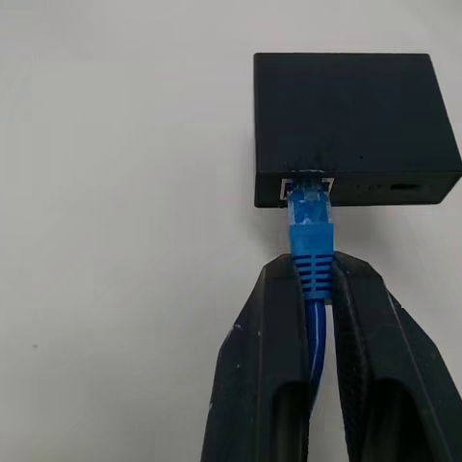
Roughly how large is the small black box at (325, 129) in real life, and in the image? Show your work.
Real span ≈ 5.4 cm
Opposite edges: (255, 130), (451, 128)
Apparent span = √((451 − 255)² + (130 − 128)²) = 196 px
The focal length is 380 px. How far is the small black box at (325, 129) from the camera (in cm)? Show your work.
Distance from the camera = focal length × real span / apparent span = 380 × 5.4 / 196 = 10.5 cm
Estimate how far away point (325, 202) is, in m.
0.099
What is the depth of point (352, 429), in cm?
6.9
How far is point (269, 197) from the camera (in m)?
0.105
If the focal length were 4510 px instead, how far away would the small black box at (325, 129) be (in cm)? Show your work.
Distance from the camera = focal length × real span / apparent span = 4510 × 5.4 / 196 = 124.3 cm
